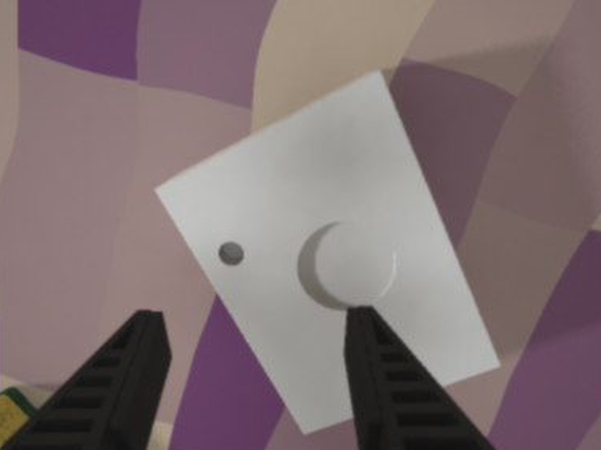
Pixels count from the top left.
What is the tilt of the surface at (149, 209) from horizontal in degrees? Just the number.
0

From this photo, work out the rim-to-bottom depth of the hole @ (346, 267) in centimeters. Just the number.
0.4

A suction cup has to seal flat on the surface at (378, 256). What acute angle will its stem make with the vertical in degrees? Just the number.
0

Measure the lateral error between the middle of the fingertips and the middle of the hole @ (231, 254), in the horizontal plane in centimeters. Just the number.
2.2

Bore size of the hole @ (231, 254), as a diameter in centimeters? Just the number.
1.0

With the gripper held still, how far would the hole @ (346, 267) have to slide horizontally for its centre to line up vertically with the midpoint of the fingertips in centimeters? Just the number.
2.8

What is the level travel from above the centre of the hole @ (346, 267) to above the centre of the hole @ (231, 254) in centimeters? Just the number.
4.3

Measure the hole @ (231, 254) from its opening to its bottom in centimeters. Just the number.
0.8

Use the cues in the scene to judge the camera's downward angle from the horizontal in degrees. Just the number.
72

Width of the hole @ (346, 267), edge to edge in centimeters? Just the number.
3.7

